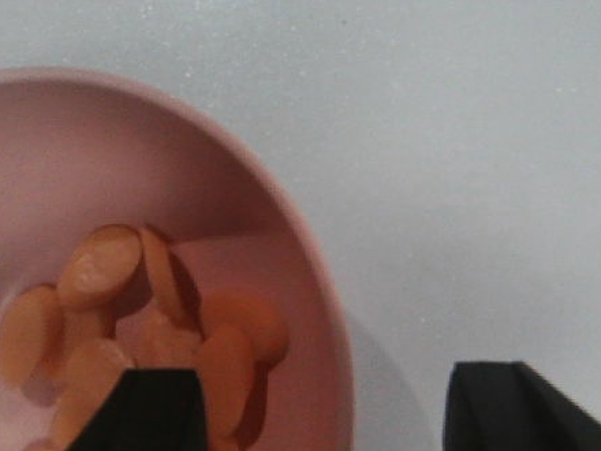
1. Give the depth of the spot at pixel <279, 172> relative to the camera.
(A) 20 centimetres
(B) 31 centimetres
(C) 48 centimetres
(A) 20 centimetres
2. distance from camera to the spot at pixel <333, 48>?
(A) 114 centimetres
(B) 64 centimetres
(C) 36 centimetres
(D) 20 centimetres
(D) 20 centimetres
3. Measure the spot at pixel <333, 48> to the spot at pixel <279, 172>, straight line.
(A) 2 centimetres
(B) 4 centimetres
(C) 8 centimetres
(B) 4 centimetres
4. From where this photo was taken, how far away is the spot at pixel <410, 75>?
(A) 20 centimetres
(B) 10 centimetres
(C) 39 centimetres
(A) 20 centimetres
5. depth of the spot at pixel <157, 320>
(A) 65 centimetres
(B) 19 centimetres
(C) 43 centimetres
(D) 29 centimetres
(B) 19 centimetres
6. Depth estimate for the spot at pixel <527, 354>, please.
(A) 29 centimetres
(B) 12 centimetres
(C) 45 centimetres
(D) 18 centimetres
(D) 18 centimetres
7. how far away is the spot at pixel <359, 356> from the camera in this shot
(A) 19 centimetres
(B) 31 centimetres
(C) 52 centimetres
(A) 19 centimetres
